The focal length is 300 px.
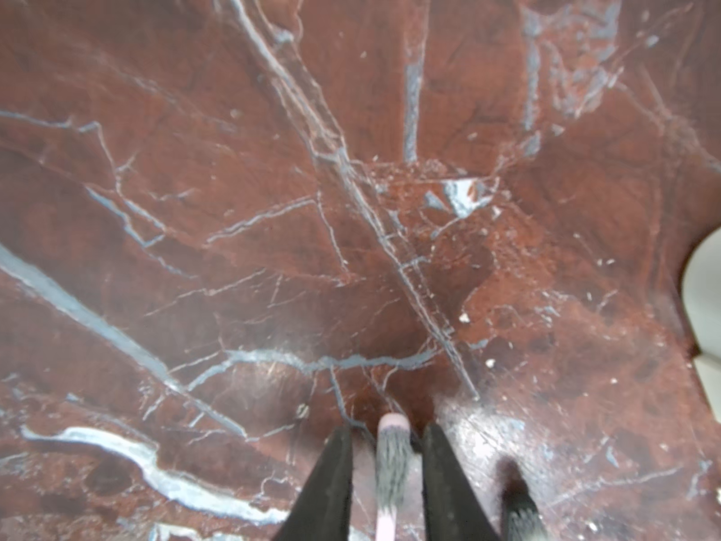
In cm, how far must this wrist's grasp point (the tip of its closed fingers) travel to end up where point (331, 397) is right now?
2.2

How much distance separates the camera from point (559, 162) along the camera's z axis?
76 mm

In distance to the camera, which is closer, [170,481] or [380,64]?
[380,64]

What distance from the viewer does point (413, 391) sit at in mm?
93

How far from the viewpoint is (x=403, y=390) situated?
9.4 cm

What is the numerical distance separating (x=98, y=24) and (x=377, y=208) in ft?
0.281

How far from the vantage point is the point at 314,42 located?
3.12 inches

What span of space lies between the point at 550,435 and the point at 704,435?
4.6 cm

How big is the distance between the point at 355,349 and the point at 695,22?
0.118m

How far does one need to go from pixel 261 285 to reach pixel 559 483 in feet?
0.365

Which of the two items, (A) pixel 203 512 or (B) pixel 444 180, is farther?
(A) pixel 203 512

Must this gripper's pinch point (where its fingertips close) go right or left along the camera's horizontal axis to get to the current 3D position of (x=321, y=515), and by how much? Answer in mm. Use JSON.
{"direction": "left", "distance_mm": 16}

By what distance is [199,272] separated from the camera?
95mm

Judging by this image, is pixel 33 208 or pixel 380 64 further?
pixel 33 208

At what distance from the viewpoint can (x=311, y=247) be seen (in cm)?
8.9

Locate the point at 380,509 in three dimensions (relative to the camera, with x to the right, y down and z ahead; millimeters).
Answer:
(7, 72, 97)

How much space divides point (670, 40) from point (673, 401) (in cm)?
9.4

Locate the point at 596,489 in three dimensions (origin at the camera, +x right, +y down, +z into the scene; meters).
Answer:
(0.077, 0.066, 0.092)

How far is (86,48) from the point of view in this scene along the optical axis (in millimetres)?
87

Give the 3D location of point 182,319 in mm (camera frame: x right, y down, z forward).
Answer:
(-54, 14, 99)

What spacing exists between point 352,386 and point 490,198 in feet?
0.219

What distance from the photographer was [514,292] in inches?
3.30

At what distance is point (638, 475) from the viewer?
8.9 centimetres

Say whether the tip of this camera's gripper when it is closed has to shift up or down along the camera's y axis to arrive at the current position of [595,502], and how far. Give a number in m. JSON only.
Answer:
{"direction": "down", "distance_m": 0.021}

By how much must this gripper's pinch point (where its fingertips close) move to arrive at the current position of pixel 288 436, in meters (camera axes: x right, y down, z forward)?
(-0.032, 0.001, 0.007)
